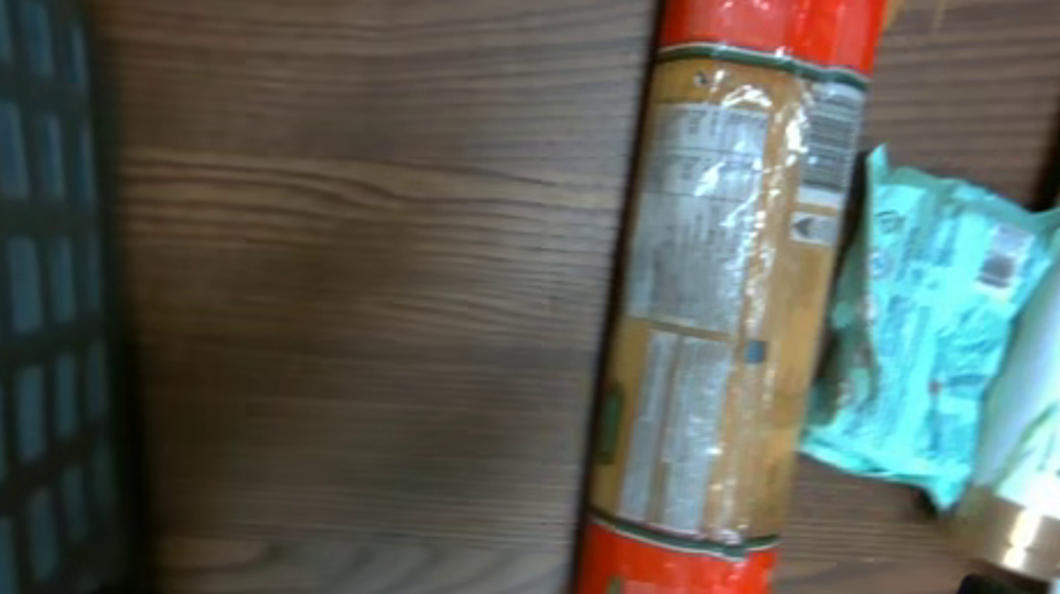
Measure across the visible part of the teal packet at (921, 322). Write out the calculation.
Physical size ≈ 12.3 cm
Opposite edges: (869, 474), (970, 185)
Size in pixels = √((970 - 869)² + (474 - 185)²) = 306 px
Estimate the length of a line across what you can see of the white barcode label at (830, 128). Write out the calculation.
Physical size ≈ 4.5 cm
Opposite edges: (819, 206), (837, 83)
Size in pixels = √((837 - 819)² + (206 - 83)²) = 124 px
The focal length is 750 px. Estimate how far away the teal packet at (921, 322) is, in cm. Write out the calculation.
Depth = focal length × physical size / size in pixels = 750 × 12.3 / 306 = 30.1 cm
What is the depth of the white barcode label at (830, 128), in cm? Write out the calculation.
Depth = focal length × physical size / size in pixels = 750 × 4.5 / 124 = 27.2 cm
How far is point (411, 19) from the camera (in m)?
0.290
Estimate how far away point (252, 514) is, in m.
0.319
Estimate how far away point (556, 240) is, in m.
0.308
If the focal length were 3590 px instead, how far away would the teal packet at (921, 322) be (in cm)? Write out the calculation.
Depth = focal length × physical size / size in pixels = 3590 × 12.3 / 306 = 144.3 cm
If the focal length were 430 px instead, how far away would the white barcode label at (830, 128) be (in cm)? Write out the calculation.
Depth = focal length × physical size / size in pixels = 430 × 4.5 / 124 = 15.6 cm
